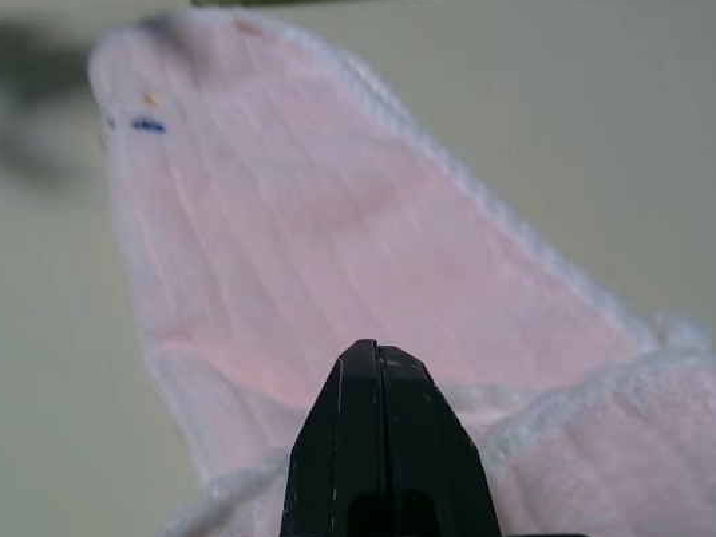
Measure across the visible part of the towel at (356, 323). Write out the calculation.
Physical span: about 15.4 cm
Edges: (139, 324), (678, 322)
Span in pixels = sqrt((678 - 139)^2 + (324 - 322)^2) = 539 px
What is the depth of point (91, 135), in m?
0.233
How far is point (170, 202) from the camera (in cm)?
17.9
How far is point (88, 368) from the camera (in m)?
0.149
